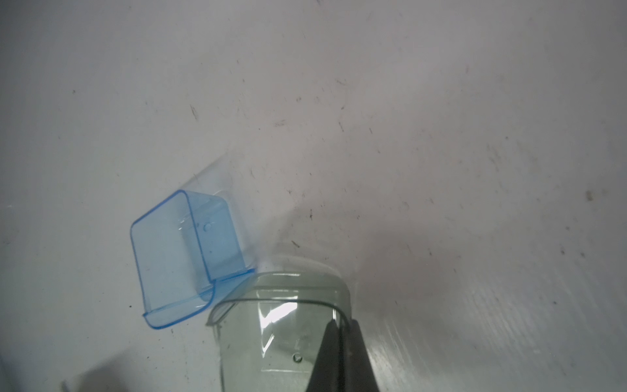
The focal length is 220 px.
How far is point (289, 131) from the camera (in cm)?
12.2
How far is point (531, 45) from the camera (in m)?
0.088
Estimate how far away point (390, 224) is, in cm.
10.5
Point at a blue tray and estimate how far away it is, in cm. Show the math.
Pixel: (186, 257)
Opposite edges: (162, 202), (205, 308)
Size in the image = sqrt((205 - 162)^2 + (308 - 202)^2) = 114 px
Physical size: about 7.5 cm
Distance = focal length * physical size / size in the image = 220 * 7.5 / 114 = 14.5 cm
